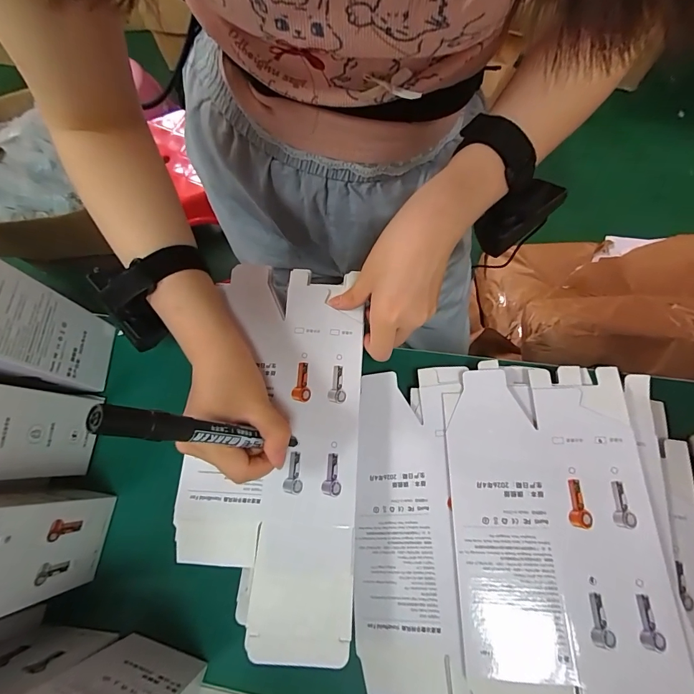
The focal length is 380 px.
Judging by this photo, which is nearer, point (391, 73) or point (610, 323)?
point (391, 73)

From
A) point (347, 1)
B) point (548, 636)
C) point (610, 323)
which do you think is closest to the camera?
point (347, 1)

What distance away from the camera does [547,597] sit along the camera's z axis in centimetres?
26.3

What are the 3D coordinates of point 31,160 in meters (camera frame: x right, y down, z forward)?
(-0.890, -0.526, 1.085)

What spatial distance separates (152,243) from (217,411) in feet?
0.508

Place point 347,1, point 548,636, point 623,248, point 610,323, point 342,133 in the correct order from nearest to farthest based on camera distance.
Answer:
point 347,1, point 548,636, point 342,133, point 610,323, point 623,248

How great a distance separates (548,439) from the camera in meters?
0.297

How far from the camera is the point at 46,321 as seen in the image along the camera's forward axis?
1.076 feet

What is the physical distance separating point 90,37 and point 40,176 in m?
1.093

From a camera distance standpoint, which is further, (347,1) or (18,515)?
(18,515)

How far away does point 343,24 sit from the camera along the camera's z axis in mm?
204

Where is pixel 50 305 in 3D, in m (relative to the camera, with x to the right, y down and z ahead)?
(-0.256, -0.036, 0.332)

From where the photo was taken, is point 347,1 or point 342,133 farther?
point 342,133

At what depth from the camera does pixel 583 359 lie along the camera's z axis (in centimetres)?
77.1

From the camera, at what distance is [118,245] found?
0.973ft

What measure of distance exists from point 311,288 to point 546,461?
0.777 ft

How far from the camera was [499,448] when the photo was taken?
30.2cm

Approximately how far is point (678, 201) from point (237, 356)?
1679 millimetres

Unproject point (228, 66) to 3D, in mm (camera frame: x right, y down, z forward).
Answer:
(-97, -228, 313)

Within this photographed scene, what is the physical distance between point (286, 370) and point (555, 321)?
0.646m

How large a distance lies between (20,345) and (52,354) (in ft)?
0.097

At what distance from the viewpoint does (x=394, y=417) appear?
33.6cm

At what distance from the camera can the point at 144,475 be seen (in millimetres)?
366
